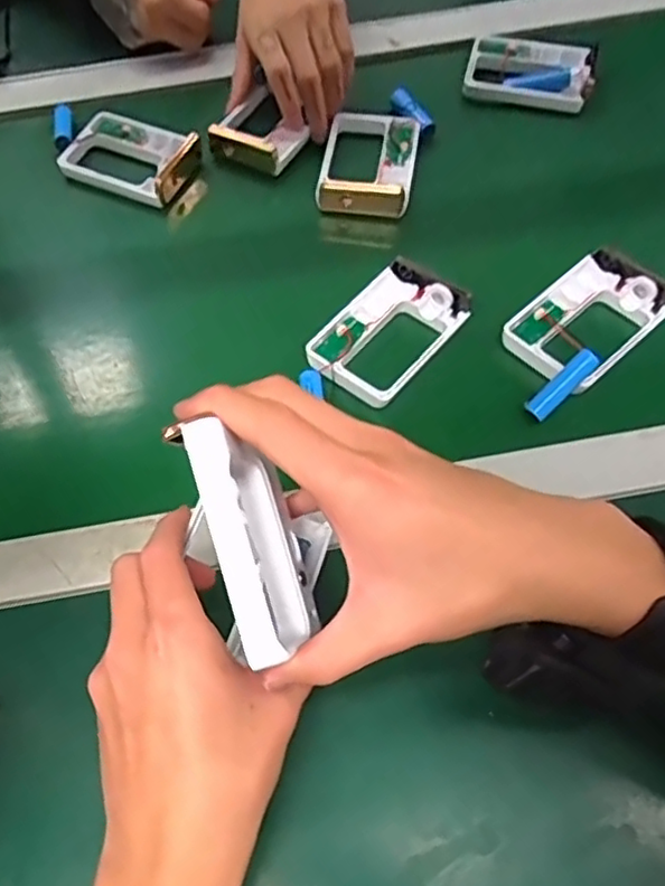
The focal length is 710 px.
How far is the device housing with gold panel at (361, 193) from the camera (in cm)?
53.6
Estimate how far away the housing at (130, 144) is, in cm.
55.1
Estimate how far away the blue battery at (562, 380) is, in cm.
43.3
